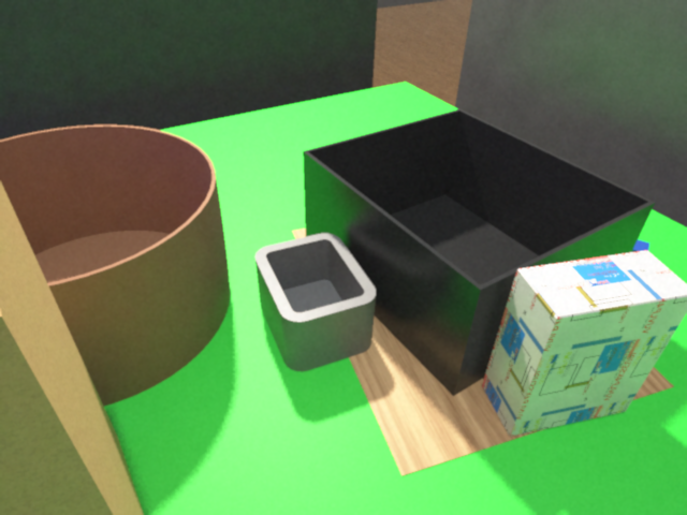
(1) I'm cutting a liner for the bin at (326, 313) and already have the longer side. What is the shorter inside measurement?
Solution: Roughly 5.1 cm.
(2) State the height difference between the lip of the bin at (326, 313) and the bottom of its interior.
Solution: Roughly 4.1 cm.
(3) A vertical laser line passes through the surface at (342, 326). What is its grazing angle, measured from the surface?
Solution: Roughly 0 deg.
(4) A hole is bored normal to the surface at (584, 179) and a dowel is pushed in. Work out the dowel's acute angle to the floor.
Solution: Roughly 0 deg.
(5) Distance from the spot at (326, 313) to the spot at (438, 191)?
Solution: Roughly 25.0 cm.
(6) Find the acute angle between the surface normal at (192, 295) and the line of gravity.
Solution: Roughly 89 deg.
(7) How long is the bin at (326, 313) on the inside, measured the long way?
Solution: Roughly 6.9 cm.
